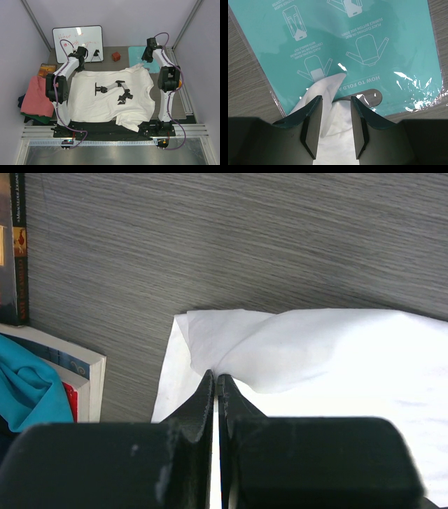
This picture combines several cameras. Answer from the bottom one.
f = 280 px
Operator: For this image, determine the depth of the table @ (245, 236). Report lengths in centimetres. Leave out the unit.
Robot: 20.3
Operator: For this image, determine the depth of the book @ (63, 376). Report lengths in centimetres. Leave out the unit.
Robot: 25.0
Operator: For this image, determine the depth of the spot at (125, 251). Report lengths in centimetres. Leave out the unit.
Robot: 23.0
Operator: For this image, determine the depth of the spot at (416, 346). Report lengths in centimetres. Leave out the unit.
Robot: 19.2
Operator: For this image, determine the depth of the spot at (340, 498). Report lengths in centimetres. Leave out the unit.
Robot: 2.9
